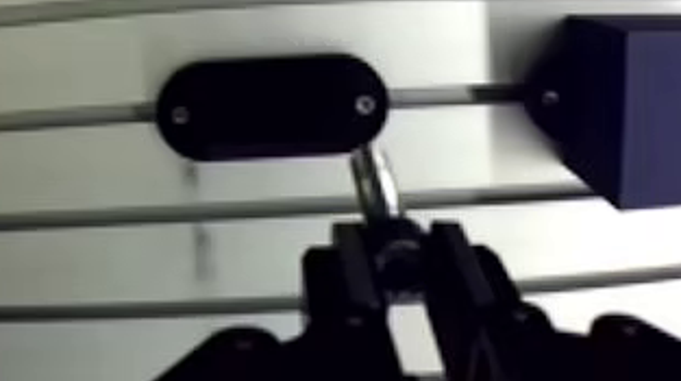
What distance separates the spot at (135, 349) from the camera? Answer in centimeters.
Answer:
The spot at (135, 349) appears at a camera distance of 41.1 centimeters.
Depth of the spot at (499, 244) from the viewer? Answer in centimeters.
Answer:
The spot at (499, 244) appears at a camera distance of 41.3 centimeters.
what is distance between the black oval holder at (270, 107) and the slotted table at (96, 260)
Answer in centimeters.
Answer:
The distance from the black oval holder at (270, 107) to the slotted table at (96, 260) is 11.6 centimeters.
